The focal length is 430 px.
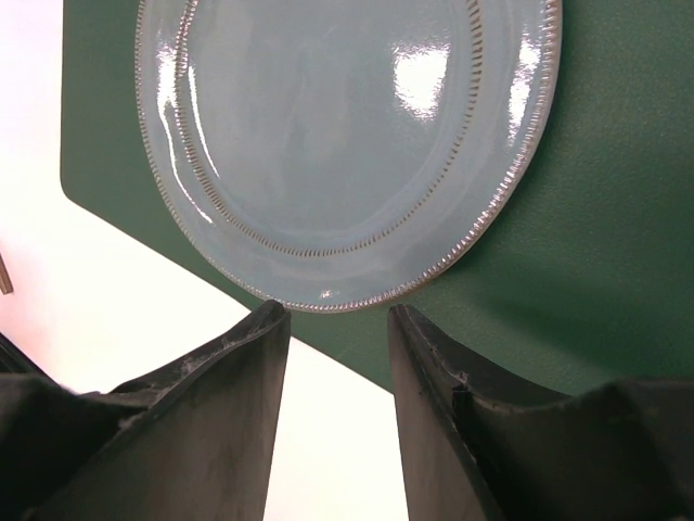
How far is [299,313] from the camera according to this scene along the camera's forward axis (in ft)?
0.800

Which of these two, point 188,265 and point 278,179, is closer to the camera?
point 278,179

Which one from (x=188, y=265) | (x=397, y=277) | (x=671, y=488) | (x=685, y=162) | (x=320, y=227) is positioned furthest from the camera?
(x=188, y=265)

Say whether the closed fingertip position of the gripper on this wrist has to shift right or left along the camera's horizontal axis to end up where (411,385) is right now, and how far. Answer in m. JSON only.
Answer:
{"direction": "right", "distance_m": 0.019}

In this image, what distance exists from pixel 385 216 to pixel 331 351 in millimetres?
87

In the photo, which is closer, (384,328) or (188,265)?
(384,328)

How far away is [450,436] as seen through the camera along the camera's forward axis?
67mm

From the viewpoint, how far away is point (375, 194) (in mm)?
198

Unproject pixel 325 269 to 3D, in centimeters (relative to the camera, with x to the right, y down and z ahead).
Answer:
(-0.9, 0.6, 21.4)

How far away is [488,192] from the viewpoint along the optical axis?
0.165 m

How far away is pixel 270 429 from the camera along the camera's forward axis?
0.398ft

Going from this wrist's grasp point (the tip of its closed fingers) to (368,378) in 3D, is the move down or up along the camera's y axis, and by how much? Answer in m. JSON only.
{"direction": "down", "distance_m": 0.046}

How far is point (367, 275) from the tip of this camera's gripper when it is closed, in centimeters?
5.4

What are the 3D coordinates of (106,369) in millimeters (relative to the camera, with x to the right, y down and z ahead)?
(-205, 97, 364)

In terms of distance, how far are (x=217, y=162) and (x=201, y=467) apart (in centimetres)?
20.3

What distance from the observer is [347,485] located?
253 millimetres

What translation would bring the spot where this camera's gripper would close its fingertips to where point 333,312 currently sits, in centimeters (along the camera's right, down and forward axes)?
(-0.3, 0.8, 6.1)

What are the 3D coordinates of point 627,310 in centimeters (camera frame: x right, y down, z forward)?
(10.9, 2.1, 16.2)

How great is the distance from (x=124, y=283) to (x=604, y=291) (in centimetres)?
31.6

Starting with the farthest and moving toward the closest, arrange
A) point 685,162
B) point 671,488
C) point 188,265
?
point 188,265
point 685,162
point 671,488

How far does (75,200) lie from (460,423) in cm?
36.6

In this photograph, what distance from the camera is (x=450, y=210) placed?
17.7 centimetres

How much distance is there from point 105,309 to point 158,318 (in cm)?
6.9

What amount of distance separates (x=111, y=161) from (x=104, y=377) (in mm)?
190

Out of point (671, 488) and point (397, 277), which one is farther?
point (397, 277)

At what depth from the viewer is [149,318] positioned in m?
0.319

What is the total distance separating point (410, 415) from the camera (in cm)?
10.4
